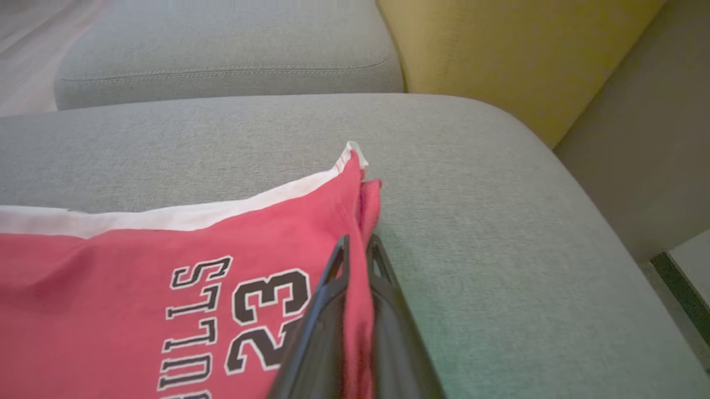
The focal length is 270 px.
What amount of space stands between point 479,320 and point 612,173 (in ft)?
1.606

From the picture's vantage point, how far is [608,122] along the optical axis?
0.443 meters

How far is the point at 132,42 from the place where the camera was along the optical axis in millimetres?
409

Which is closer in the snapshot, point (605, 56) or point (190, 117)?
point (190, 117)

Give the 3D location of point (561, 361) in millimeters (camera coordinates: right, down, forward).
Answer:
(112, 76, 144)

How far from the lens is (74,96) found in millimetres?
388

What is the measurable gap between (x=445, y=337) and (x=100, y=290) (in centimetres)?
17.6

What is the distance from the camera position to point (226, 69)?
1.286 ft

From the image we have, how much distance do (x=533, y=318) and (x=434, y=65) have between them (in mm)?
395

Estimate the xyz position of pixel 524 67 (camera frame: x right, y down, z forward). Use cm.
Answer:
(23.6, -21.5, 37.2)

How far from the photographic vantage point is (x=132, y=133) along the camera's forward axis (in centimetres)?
24.1

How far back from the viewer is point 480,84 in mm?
396

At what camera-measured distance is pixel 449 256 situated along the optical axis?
17.7cm

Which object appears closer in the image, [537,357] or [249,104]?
[537,357]

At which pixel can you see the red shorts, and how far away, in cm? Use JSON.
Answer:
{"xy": [138, 250], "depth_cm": 14.0}

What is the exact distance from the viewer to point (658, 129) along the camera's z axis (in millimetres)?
372

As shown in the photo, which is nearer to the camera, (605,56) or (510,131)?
(510,131)

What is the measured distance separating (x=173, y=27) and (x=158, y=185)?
15.50 inches
